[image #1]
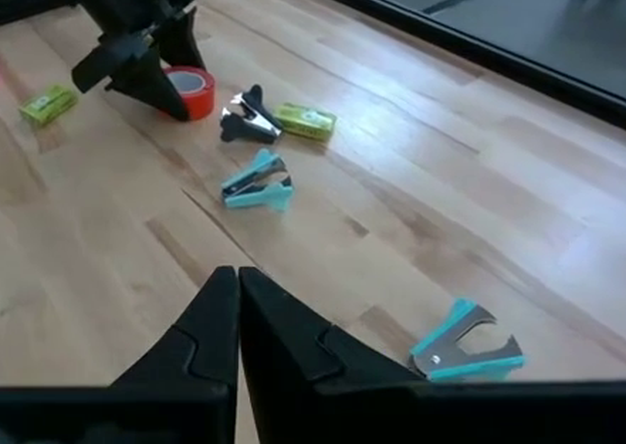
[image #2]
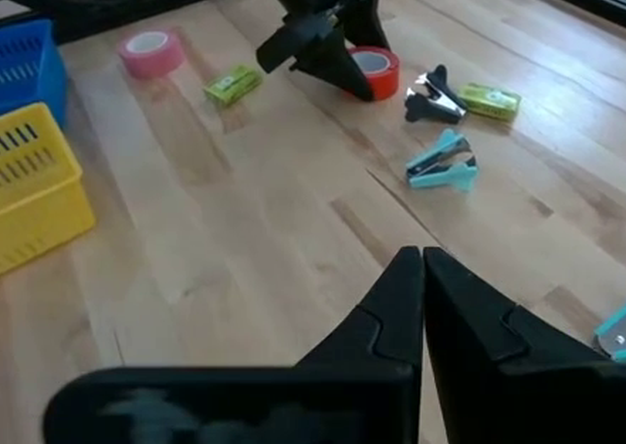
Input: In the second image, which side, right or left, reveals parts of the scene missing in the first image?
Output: left
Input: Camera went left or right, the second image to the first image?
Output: right
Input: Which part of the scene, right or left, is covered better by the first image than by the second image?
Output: right
